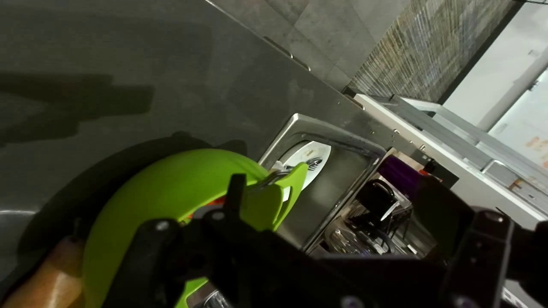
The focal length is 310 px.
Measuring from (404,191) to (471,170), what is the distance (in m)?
1.49

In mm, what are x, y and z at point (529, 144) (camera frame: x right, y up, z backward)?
(3323, 120, -4103)

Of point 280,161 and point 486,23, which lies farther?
point 486,23

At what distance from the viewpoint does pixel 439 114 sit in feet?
14.55

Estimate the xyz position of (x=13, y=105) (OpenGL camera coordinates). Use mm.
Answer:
(-150, 28, -181)

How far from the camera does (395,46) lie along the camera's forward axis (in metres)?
2.47

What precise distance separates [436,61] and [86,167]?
3.89m

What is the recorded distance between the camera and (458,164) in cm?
202.7

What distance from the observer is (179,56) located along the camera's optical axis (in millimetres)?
232

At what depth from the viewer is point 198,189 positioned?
0.22 metres

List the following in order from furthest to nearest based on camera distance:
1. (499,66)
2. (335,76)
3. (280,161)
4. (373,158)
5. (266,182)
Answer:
(499,66) → (335,76) → (373,158) → (280,161) → (266,182)

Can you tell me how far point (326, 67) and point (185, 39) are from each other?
1.86m

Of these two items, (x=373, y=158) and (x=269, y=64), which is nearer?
(x=269, y=64)

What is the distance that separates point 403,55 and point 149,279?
9.847 ft

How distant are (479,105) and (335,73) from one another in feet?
11.07

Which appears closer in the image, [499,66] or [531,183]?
[531,183]

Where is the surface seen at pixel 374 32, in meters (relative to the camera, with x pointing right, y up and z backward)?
(0.672, 0.815, -2.108)

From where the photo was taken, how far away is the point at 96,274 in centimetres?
21.3

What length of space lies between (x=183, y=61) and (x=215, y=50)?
0.094 ft

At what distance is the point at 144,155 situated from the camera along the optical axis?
0.893ft

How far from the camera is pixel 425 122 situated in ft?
10.40

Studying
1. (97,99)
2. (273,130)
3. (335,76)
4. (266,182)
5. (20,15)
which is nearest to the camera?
(20,15)

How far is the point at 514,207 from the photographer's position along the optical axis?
6.073 feet
